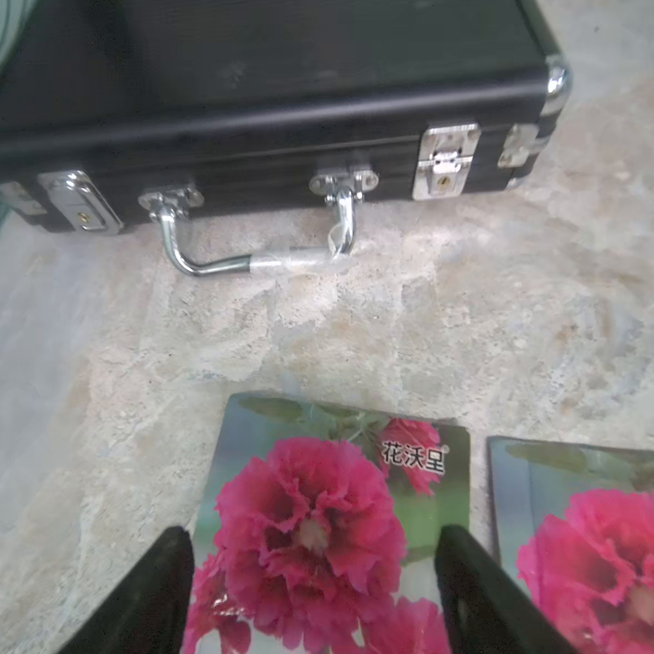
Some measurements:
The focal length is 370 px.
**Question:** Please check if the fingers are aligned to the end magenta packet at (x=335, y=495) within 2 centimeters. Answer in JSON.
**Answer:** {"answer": false}

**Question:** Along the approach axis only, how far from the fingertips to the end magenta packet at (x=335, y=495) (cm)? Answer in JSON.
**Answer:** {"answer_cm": 4.9}

